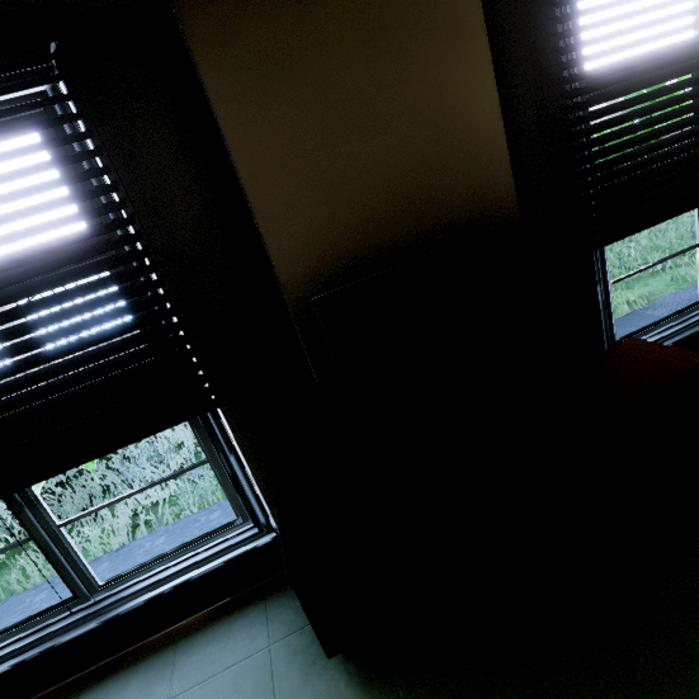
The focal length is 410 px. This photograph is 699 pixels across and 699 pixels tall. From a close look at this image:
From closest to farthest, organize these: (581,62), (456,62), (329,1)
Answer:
1. (329,1)
2. (456,62)
3. (581,62)

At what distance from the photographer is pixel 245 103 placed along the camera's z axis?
1.66m

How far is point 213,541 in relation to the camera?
228cm

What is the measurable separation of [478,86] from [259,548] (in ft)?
8.77

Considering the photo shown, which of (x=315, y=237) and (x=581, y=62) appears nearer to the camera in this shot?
(x=315, y=237)

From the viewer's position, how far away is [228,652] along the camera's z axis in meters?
2.07

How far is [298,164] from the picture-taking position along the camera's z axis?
178 centimetres

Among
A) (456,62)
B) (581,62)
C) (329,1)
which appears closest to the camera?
(329,1)

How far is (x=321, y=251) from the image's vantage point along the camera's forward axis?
6.25ft

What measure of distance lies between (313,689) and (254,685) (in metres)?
0.30

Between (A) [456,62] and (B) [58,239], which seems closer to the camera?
(B) [58,239]

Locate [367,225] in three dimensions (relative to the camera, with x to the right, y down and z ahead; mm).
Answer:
(85, -601, 1930)

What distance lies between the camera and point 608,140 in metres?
2.21

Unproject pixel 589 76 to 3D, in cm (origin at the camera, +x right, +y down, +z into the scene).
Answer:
(126, -143, 208)

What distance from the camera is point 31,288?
1.68 m

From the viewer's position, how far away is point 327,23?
167cm

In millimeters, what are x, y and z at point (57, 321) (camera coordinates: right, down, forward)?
(-1230, -122, 1714)

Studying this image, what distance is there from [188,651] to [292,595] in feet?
1.89

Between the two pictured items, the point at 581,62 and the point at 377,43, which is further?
the point at 581,62

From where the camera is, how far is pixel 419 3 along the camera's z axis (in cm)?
174

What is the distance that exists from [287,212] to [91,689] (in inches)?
102

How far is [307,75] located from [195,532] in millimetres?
3535

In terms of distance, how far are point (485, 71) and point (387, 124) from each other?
1.83 feet
